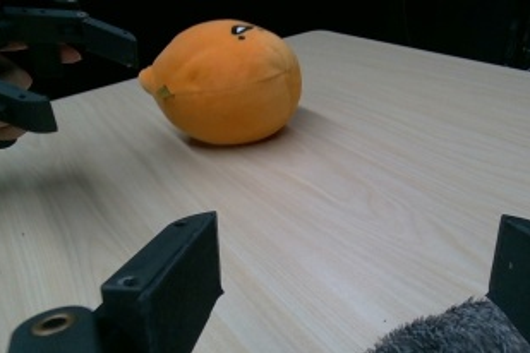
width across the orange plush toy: 12 cm.
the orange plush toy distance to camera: 32 cm.
